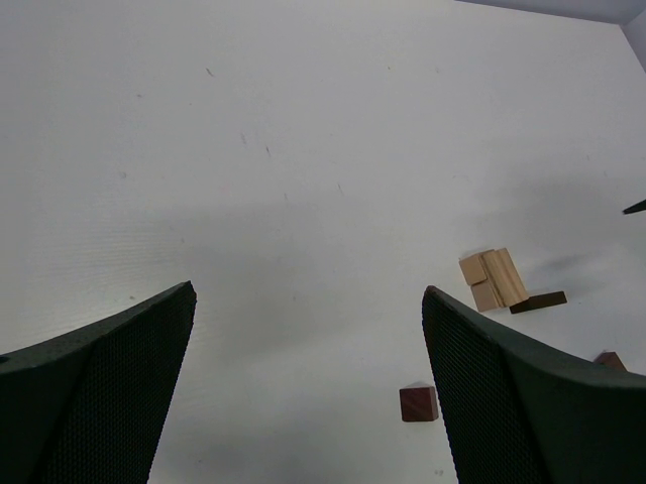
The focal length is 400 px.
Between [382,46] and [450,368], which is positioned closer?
[450,368]

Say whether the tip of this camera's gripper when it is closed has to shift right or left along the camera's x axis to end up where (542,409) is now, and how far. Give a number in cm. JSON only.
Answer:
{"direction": "right", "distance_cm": 4.4}

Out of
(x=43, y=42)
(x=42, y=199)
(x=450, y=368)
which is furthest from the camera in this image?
(x=43, y=42)

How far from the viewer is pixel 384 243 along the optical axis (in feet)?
1.416

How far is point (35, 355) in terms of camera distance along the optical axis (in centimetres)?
8.1

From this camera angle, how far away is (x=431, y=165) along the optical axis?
49.3 cm

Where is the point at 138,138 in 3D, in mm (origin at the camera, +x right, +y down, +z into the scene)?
(-176, -102, 378)

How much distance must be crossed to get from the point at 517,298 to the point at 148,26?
49.0 centimetres

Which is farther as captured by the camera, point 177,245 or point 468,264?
point 468,264

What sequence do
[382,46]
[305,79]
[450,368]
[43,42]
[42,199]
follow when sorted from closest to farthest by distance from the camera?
[450,368] → [42,199] → [43,42] → [305,79] → [382,46]

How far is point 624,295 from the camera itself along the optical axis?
20.98 inches

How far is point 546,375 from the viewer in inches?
2.63

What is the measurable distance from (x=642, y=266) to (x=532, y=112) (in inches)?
10.88

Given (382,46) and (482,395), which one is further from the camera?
(382,46)

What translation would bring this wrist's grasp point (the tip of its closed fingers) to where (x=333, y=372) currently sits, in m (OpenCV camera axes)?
(0.017, 0.101, 0.217)

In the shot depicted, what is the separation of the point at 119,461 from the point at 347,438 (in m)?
0.291

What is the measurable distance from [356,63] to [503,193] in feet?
0.841

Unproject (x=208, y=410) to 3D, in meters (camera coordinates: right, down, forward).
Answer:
(-0.093, 0.136, 0.322)

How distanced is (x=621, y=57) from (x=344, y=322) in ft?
2.586

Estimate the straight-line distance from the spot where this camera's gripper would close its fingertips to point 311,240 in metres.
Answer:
0.256

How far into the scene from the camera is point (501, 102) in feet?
1.906

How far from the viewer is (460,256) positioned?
1.513 ft

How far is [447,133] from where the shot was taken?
0.522 meters

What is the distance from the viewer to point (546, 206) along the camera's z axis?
0.540 metres

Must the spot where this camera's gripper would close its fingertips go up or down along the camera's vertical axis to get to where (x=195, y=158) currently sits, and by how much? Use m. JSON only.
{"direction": "up", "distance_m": 0.103}

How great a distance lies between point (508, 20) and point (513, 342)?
2.456ft

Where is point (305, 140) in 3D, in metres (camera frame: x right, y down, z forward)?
(-0.018, -0.116, 0.442)
